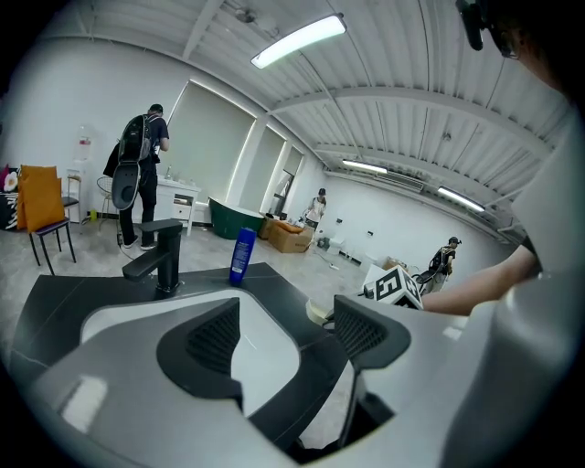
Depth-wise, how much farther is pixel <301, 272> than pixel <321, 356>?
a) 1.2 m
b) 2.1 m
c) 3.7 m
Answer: b
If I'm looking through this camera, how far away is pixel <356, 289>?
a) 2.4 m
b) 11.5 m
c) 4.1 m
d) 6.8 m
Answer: a
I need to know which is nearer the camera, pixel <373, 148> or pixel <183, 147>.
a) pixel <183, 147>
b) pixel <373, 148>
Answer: a
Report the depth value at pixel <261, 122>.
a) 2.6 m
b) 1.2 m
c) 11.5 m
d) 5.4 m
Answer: a
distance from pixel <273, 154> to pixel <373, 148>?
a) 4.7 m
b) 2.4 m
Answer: b
